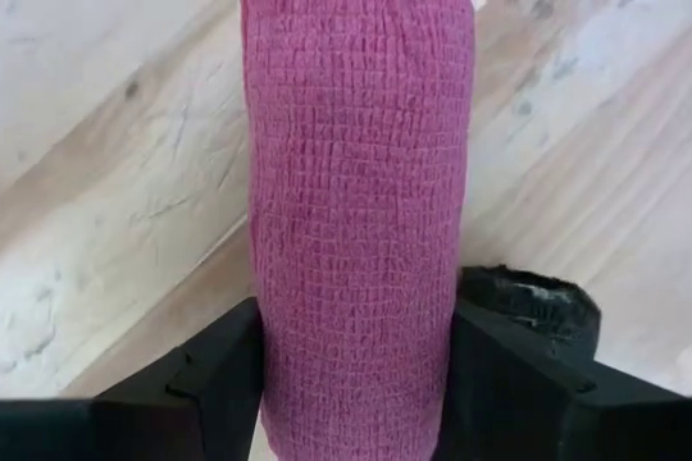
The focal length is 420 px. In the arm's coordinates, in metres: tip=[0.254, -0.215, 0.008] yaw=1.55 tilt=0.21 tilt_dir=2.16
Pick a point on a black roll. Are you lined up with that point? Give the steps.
Black roll: pixel (536, 304)
Going straight down, the gripper lands at: (350, 306)
Offset right in the image ≈ 0.046 m
Offset up in the image ≈ 0.002 m
Image right, in the arm's axes = (cos(yaw), sin(yaw)) = (cos(1.55), sin(1.55)) = (0.021, 1.000)
Image up, in the arm's axes = (-sin(yaw), cos(yaw)) = (-1.000, 0.021)
Move = offset right × image right + offset up × image up = 0.046 × (0.021, 1.000) + 0.002 × (-1.000, 0.021) = (-0.001, 0.046) m
Target = tip + move = (0.254, -0.215) + (-0.001, 0.046) = (0.253, -0.169) m
Length of the move = √((-0.001)² + 0.046²) = 0.046 m
Lined up (within 0.02 m)? 0.046 ≥ 0.02, so no
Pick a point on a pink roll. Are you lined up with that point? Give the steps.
Pink roll: pixel (360, 219)
Going straight down, the gripper lands at: (350, 306)
Offset right in the image ≈ -0.006 m, ignoring height (the point only appears right of the landing spot because of the viewpoint)
Offset up in the image ≈ 0.029 m
Image right, in the arm's axes = (cos(yaw), sin(yaw)) = (cos(1.55), sin(1.55)) = (0.021, 1.000)
Image up, in the arm's axes = (-sin(yaw), cos(yaw)) = (-1.000, 0.021)
Move = offset right × image right + offset up × image up = -0.006 × (0.021, 1.000) + 0.029 × (-1.000, 0.021) = (-0.029, -0.005) m
Target = tip + move = (0.254, -0.215) + (-0.029, -0.005) = (0.225, -0.220) m
Length of the move = √((-0.029)² + (-0.005)²) = 0.029 m
Lined up (within 0.02 m)? 0.029 ≥ 0.02, so no
